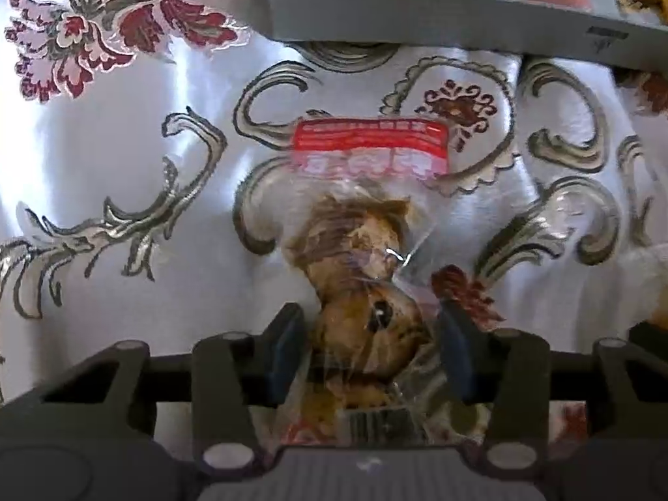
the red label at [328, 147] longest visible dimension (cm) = 5.8
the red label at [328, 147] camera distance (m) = 0.177
